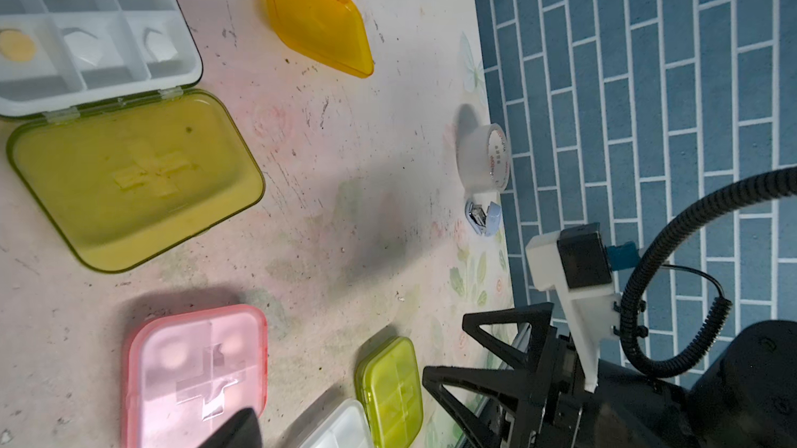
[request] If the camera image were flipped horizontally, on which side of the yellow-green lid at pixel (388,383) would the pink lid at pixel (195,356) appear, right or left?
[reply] Right
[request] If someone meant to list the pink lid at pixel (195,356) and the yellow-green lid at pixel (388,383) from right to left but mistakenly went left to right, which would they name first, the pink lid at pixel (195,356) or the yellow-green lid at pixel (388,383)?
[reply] The pink lid
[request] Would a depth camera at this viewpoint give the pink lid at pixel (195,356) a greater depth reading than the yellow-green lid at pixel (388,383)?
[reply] No
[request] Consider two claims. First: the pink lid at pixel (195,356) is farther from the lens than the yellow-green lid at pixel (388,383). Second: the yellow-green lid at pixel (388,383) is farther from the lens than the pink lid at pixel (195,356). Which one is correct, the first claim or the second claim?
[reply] The second claim
